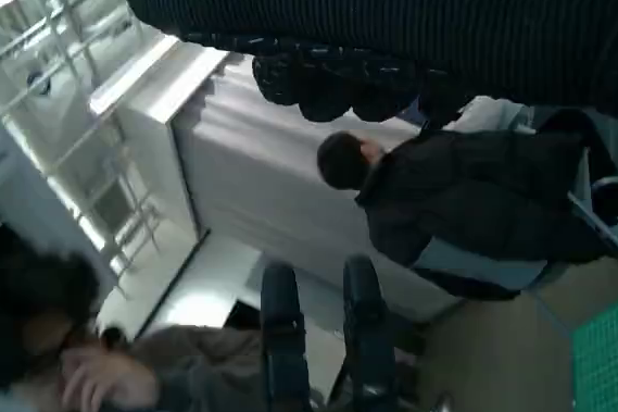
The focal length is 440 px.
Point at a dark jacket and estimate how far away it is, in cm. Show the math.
Position in the image: (486, 191)
Opposite edges: (481, 133), (482, 255)
Size in pixels = √((482 - 481)² + (255 - 133)²) = 122 px
Physical size ≈ 32.1 cm
Depth = focal length × physical size / size in pixels = 440 × 32.1 / 122 = 115.8 cm
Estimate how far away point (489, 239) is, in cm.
106.5
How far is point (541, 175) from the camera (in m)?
1.096
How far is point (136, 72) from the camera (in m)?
2.914
